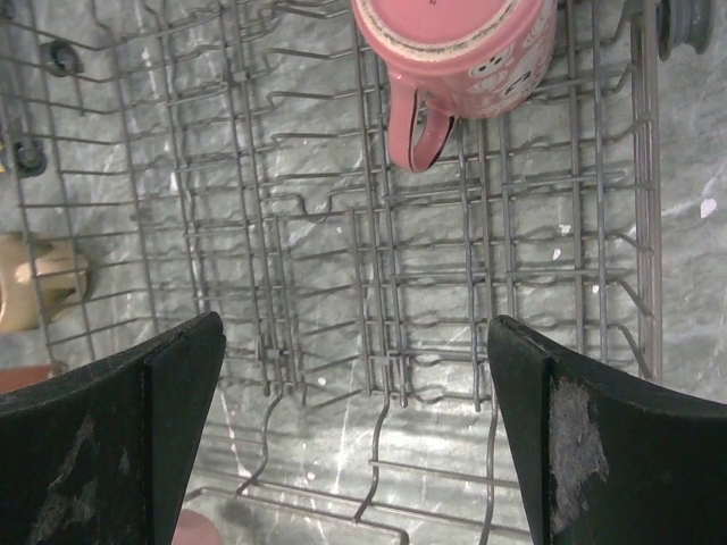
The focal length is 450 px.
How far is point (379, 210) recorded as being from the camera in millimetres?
335

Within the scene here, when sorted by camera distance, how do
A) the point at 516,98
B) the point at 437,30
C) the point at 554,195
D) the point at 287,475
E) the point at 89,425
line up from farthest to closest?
the point at 287,475 > the point at 554,195 > the point at 516,98 > the point at 437,30 > the point at 89,425

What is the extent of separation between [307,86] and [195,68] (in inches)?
4.54

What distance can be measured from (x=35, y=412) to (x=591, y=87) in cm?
30.7

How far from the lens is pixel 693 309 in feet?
0.878

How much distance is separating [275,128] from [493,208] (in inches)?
7.39

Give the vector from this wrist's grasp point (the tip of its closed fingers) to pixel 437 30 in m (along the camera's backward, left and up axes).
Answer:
(-0.031, -0.030, 0.114)

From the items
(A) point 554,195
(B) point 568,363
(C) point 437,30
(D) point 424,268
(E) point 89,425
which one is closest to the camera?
(E) point 89,425

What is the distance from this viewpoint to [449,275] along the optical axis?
0.319 meters

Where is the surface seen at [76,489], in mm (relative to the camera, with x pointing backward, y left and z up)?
(-72, 48, -36)

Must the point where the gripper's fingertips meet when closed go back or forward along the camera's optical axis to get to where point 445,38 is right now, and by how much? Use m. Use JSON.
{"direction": "forward", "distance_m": 0.030}

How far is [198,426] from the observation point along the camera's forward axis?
4.92 inches

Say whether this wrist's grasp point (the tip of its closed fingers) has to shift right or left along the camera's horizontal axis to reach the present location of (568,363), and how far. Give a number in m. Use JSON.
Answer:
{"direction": "right", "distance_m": 0.047}

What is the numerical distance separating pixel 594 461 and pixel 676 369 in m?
0.245

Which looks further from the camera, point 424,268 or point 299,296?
point 299,296

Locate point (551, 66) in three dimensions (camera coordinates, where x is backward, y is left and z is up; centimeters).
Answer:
(-27.8, -11.3, 12.7)

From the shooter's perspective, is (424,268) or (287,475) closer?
(424,268)

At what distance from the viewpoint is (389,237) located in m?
0.335

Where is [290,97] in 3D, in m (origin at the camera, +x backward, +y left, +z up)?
(-0.355, 0.065, 0.138)

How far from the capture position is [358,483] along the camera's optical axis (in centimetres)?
38.5

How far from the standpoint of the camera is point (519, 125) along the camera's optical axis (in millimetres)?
291

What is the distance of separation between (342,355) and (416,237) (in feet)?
0.388

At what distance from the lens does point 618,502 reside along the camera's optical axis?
75 mm

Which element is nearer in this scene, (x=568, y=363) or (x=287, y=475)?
(x=568, y=363)

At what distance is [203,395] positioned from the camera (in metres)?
0.129

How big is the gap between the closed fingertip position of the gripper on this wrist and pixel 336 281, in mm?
215
